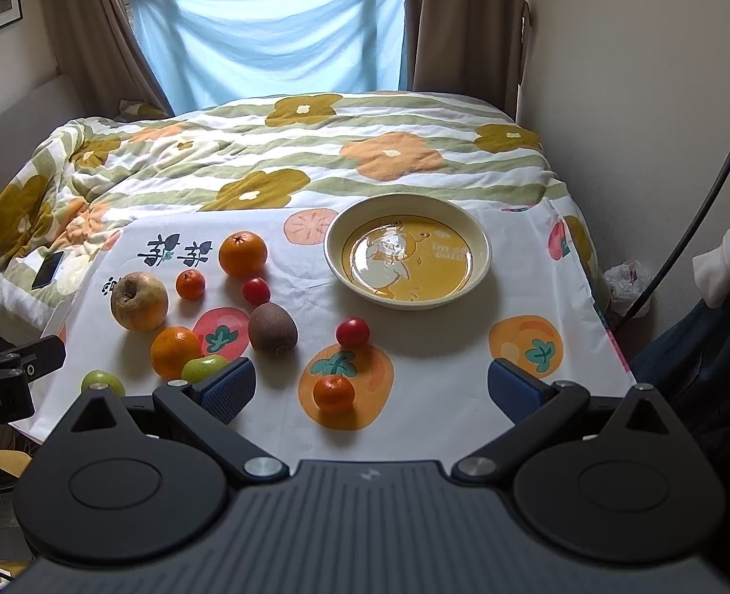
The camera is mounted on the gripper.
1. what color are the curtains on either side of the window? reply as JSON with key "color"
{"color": "brown"}
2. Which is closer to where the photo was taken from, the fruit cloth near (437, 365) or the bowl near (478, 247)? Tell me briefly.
Looks like the fruit cloth.
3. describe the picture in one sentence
A pair of dark robot grippers faces a table with a fruit-print cloth, scattered fruit and a round bowl, with a flower-patterned bed and a curtained window behind.
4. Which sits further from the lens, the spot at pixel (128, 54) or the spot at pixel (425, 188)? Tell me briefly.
That's the spot at pixel (128, 54).
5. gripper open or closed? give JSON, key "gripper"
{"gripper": "open"}
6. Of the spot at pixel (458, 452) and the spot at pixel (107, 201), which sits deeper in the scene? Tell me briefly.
The spot at pixel (107, 201) is the more distant one.
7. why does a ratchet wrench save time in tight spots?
It lets you swing the handle back without taking the wrench off the fastener.
